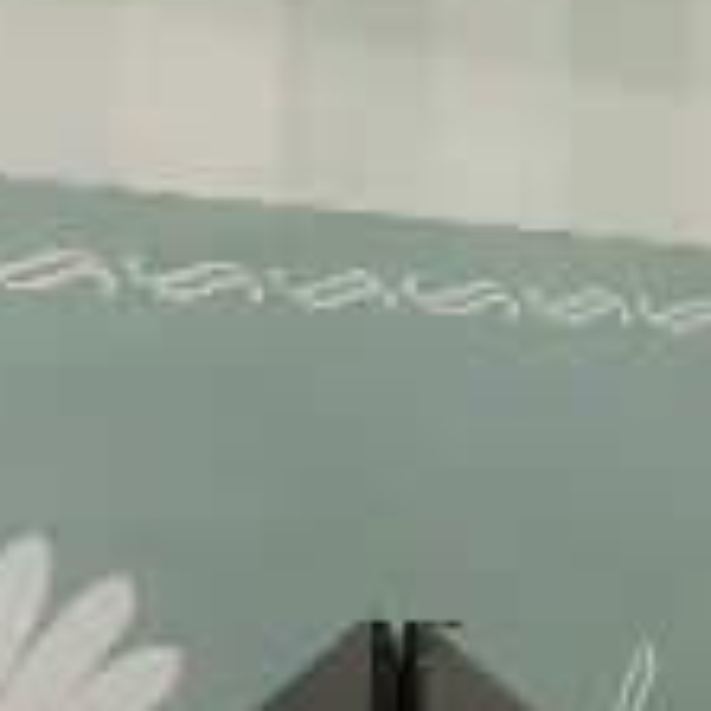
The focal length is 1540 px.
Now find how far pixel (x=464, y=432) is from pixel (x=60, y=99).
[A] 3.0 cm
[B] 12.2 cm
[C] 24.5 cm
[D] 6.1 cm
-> B
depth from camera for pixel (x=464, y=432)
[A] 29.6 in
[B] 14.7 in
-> B
